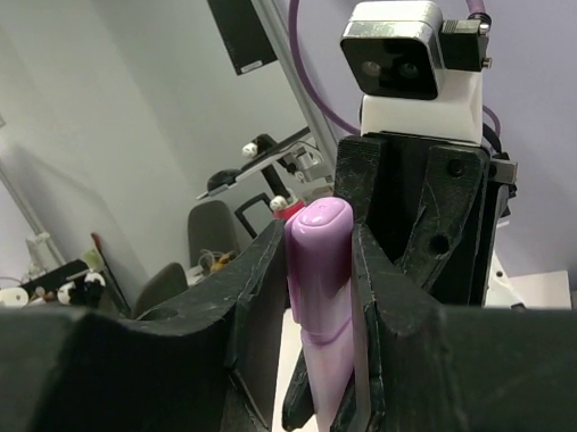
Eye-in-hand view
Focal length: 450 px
[INFO] measured fingertip distance to the lilac highlighter: 0.9 in.
